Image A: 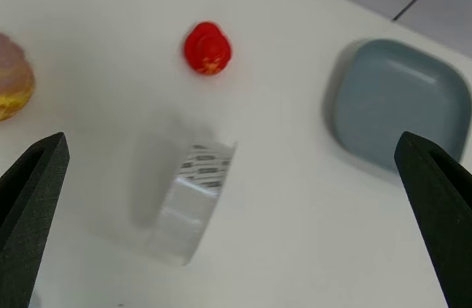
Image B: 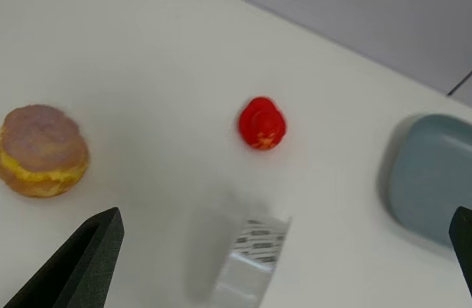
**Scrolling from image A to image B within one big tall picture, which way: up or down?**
Up

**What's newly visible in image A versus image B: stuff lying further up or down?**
Down

